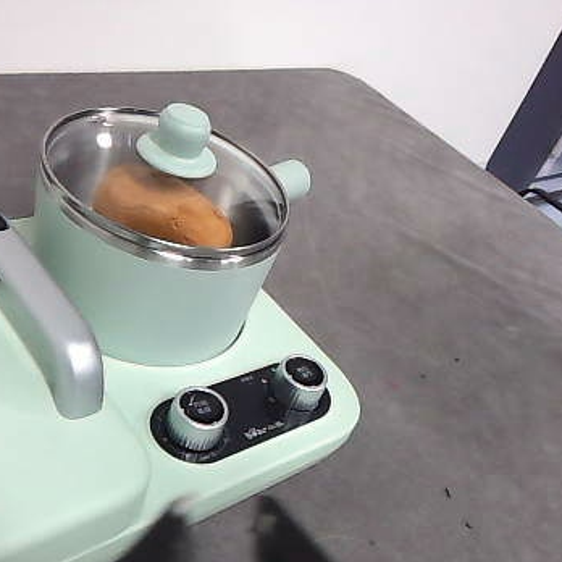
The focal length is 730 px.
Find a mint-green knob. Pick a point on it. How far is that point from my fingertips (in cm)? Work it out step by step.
Where the fingertips would meet: at (229, 522), depth ≈ 12.3 cm
Mint-green knob: at (176, 150), depth ≈ 42.6 cm
Ahead = object depth − fingertip depth = 42.6 − 12.3 = 30.3 cm
Right of the fingertips ≈ -2.8 cm
Down from the fingertips ≈ -14.3 cm
Total distance = √(ahead² + right² + down²) = √(30.3² + (-2.8)² + (-14.3)²) = 33.6 cm
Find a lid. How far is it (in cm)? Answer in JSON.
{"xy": [117, 163], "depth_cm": 48.4}
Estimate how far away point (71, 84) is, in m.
0.820
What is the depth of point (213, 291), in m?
0.425
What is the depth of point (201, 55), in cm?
95.6
